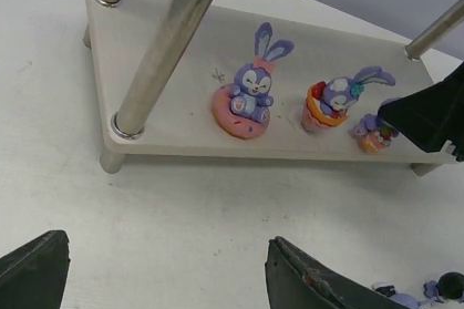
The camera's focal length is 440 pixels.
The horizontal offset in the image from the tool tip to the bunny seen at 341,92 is 0.154 meters right.
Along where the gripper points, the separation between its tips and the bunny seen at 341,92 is 0.255 meters.
